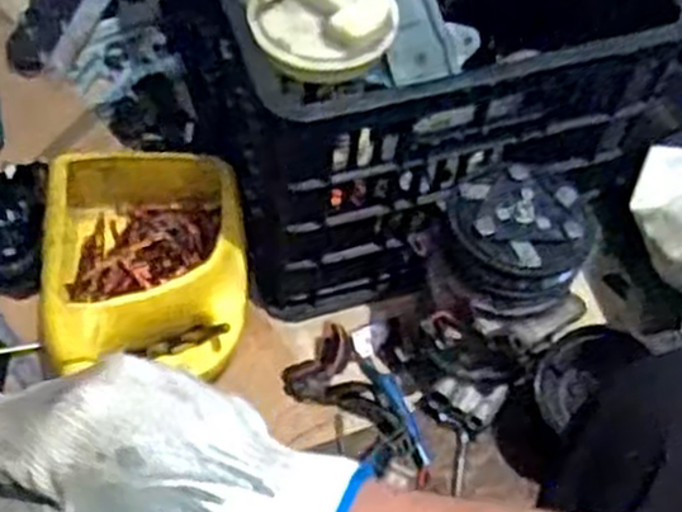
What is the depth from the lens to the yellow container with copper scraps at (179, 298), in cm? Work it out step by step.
Opposite edges: (205, 155), (205, 380)
Physical span across the view: about 20.3 cm
Apparent span = 380 - 155 = 225 px
Focal length: about 970 px
Distance from the camera = focal length * physical span / apparent span = 970 * 20.3 / 225 = 87.5 cm
